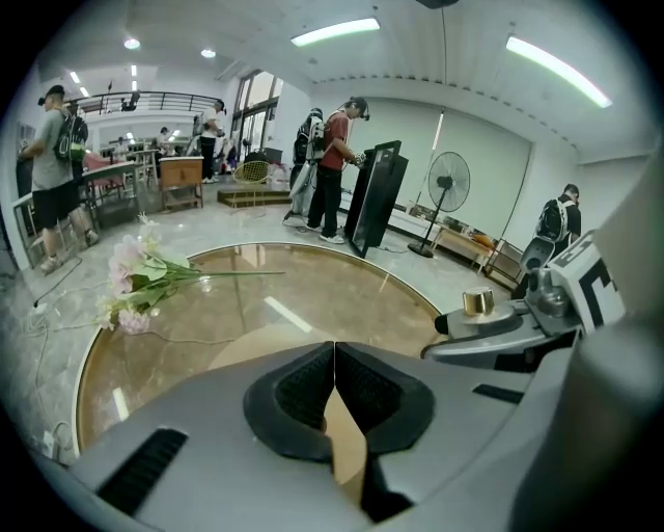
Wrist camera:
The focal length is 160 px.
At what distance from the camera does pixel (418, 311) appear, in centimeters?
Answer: Pixel (418, 311) sits about 31.6 cm away.
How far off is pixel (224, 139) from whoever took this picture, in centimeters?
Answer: Estimated at 427.0 cm.
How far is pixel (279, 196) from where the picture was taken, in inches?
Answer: Approximately 110.7 in.
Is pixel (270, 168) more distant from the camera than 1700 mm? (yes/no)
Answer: yes
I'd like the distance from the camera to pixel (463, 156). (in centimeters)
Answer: Looks like 185.8 cm.
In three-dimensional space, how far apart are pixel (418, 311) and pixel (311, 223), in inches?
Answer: I get 65.2 in.
